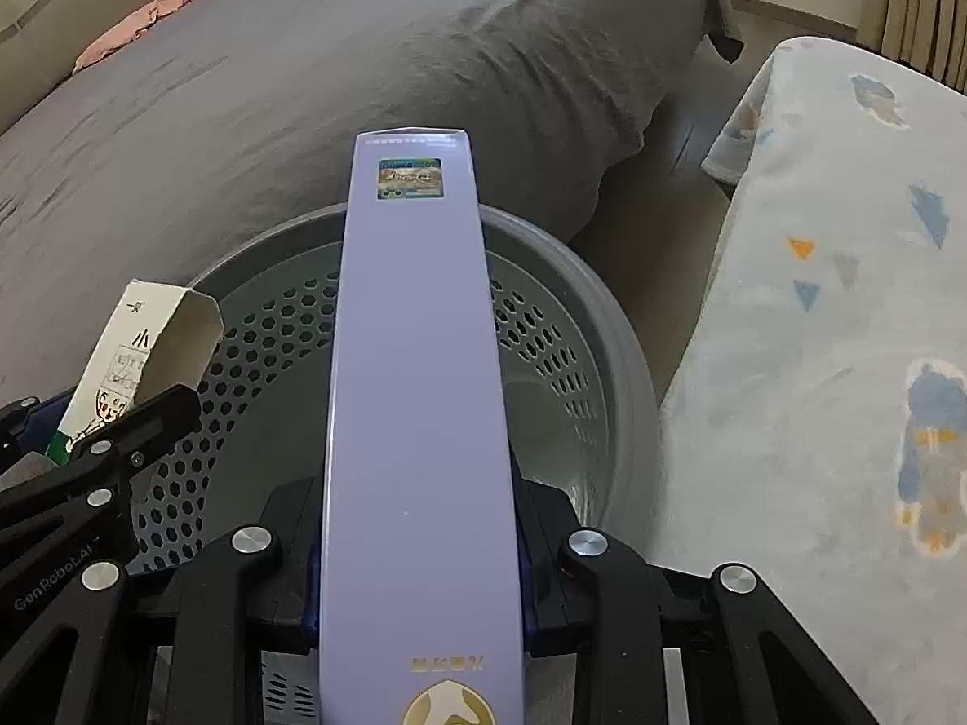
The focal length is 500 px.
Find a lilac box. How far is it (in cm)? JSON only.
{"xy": [422, 650], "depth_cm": 6.6}
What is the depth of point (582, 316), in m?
0.18
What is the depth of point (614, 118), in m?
0.55
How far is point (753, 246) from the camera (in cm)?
19.9
